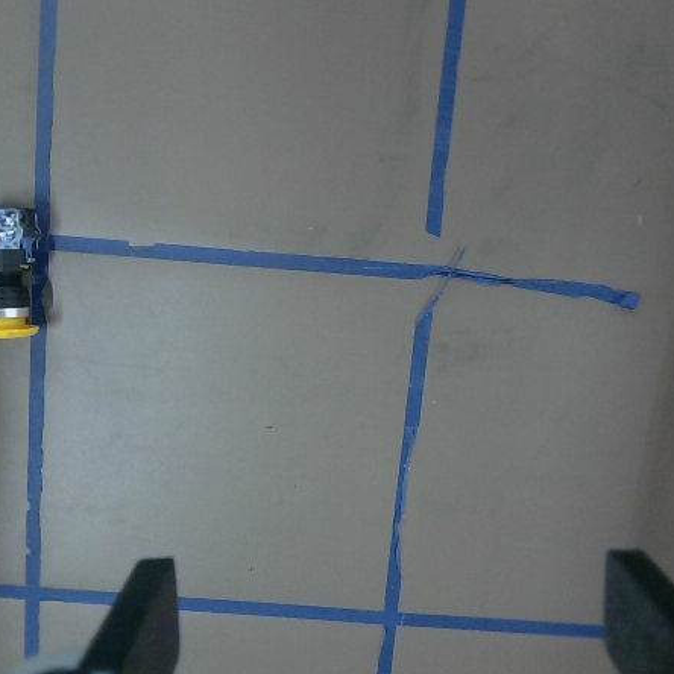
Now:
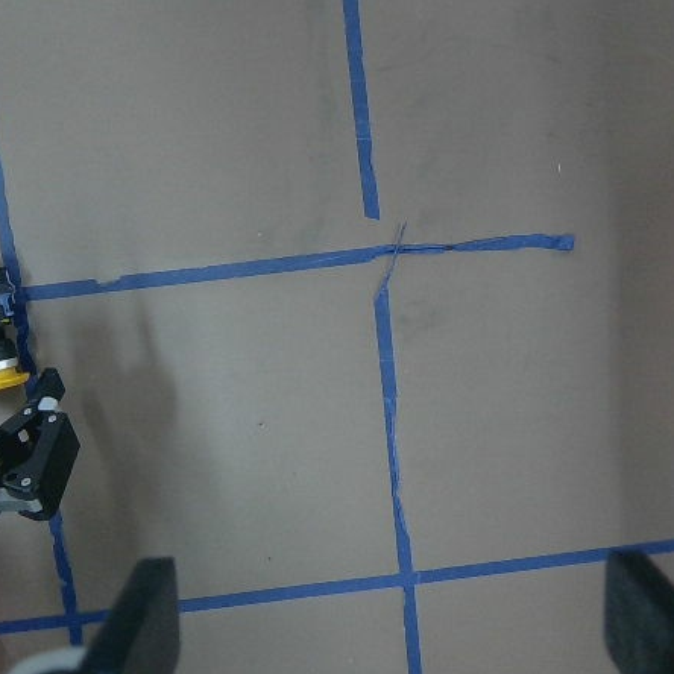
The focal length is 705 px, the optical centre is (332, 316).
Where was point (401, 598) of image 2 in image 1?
[380, 637]
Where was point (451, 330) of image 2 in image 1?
[491, 368]
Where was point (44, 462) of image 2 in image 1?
moved
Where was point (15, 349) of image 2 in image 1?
[29, 299]
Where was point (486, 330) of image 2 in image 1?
[527, 375]
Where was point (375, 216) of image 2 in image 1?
[436, 233]
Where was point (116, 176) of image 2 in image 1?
[171, 137]
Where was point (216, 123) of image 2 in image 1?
[288, 102]
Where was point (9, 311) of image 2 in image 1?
[31, 258]
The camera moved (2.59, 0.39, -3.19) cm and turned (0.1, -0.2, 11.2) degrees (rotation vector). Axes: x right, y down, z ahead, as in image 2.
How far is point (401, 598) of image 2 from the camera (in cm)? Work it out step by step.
Match in image 1: (380, 637)
Lens distortion: small
Without the rotation = (380, 637) rotated by (-0.1, 0.2, -11.2) degrees = (444, 623)
Shift in x = 444 − 401 = 43 px
Pixels from centre = 444 − 332 = 112 px
Depth = (focal length × move right − pixels from centre × move ahead) / shift = (705 × 2.59 − 112 × (-3.19)) / 43 = (1825.95 − (-357.28)) / 43 = 2183.23 / 43 = 50.8 cm
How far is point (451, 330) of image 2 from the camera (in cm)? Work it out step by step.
Match in image 1: (491, 368)
Lens distortion: small
Without the rotation = (491, 368) rotated by (-0.1, 0.2, -11.2) degrees = (501, 337)
Shift in x = 501 − 451 = 50 px
Pixels from centre = 501 − 332 = 169 px
Depth = (focal length × move right − pixels from centre × move ahead) / shift = (705 × 2.59 − 169 × (-3.19)) / 50 = (1825.95 − (-539.11)) / 50 = 2365.06 / 50 = 47.3 cm
